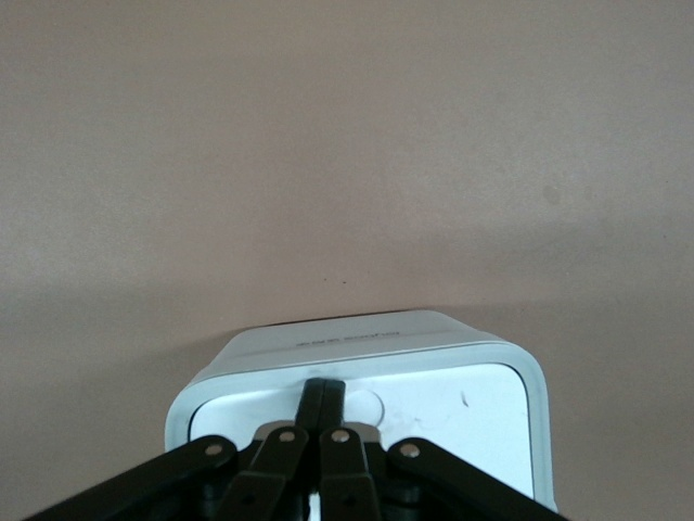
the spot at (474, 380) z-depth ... 15.5 cm
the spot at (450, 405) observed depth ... 15.5 cm
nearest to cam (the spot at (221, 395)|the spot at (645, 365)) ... the spot at (221, 395)
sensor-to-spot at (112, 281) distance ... 25.8 cm
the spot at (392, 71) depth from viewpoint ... 26.7 cm
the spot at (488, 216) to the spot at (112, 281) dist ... 24.4 cm
